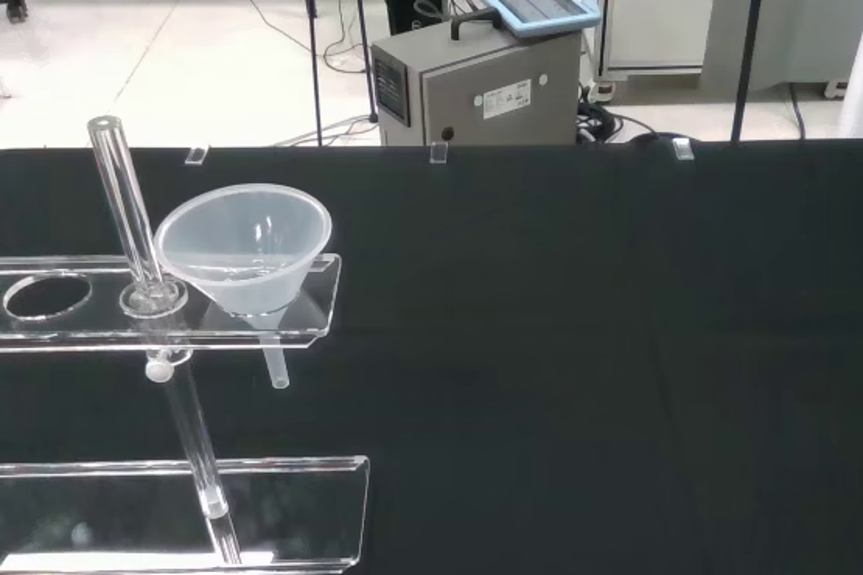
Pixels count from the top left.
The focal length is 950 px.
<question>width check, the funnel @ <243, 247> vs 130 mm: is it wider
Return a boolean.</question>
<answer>false</answer>
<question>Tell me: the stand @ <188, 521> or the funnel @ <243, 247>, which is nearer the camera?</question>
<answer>the funnel</answer>
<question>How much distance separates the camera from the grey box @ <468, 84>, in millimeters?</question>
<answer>1698 mm</answer>
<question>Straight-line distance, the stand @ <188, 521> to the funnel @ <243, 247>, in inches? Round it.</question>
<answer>8 in</answer>
